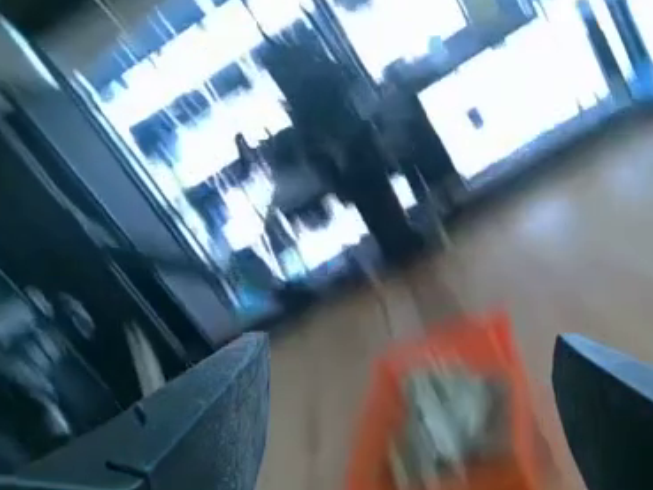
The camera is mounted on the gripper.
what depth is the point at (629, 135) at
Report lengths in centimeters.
Roughly 72.4 cm.
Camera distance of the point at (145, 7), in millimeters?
The point at (145, 7) sits about 883 mm away.
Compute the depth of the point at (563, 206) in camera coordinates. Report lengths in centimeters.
The camera is 64.7 cm from the point at (563, 206).
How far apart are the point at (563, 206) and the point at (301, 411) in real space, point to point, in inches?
They're about 14.6 in apart.
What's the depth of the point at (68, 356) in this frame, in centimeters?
It's roughly 84.7 cm from the lens.
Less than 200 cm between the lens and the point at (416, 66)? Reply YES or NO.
YES.
